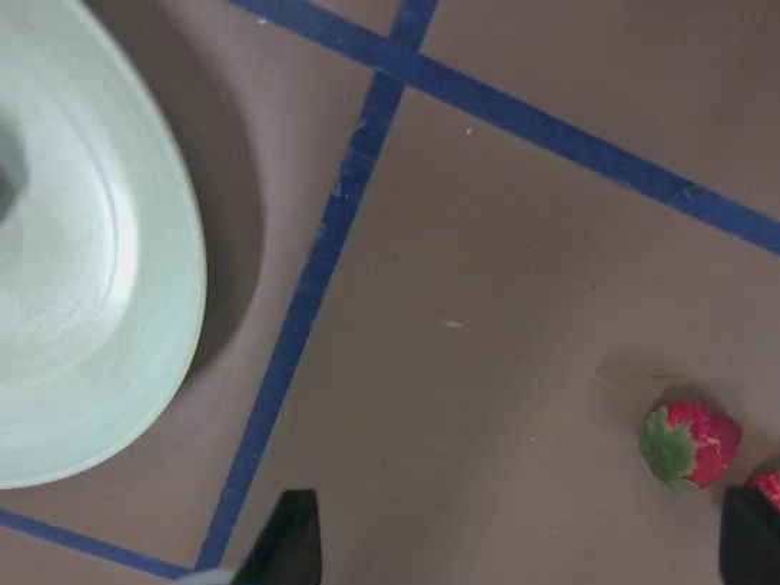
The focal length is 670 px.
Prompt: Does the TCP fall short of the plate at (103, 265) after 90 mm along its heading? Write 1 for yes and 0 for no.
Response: 0

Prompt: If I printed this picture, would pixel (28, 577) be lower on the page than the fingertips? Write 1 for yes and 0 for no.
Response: 1.

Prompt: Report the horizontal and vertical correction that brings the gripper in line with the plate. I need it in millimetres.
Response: Correction is 134 mm to the left and 50 mm up.

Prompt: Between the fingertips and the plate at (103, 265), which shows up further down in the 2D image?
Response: The fingertips are further down in the 2D image.

